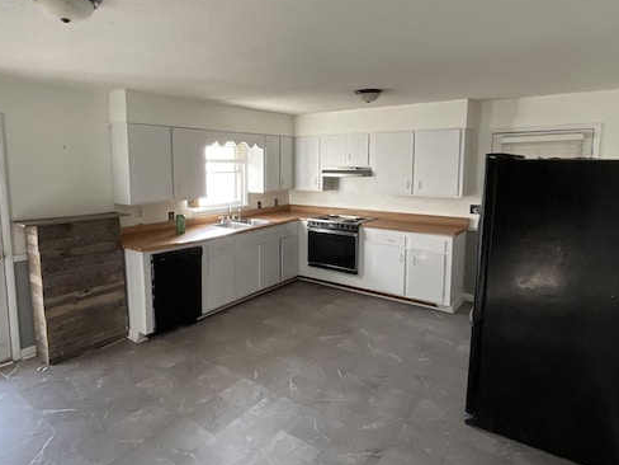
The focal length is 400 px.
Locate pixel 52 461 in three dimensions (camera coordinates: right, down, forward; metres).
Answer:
(-1.44, 1.28, 2.20)

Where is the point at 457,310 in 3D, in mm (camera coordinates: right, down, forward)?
(1611, 845, 4611)

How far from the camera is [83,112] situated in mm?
3448

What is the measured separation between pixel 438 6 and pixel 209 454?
8.57 ft

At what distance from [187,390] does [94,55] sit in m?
2.40

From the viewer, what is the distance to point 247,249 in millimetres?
4590

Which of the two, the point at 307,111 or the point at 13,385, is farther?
the point at 307,111

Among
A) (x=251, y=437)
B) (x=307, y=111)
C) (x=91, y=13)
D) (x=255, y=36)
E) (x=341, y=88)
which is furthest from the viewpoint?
(x=307, y=111)

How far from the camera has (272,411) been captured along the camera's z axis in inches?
108

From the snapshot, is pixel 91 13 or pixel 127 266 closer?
pixel 91 13

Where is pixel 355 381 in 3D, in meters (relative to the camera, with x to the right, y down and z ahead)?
(0.34, 1.12, 3.15)

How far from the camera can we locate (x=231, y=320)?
417cm

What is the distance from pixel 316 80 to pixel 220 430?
105 inches

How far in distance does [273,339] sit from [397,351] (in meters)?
1.12

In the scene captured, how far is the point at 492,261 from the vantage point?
2508 millimetres

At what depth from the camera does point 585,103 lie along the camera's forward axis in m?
4.10

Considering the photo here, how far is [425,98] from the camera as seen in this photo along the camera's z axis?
168 inches

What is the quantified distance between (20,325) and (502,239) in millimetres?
3755

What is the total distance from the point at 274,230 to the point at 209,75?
2.36 m

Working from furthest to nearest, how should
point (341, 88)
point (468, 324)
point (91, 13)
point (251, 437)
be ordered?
point (468, 324) > point (341, 88) > point (251, 437) > point (91, 13)

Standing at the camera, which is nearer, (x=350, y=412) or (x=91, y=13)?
(x=91, y=13)

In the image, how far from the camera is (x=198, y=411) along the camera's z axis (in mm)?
2718

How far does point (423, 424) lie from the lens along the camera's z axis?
2699 millimetres
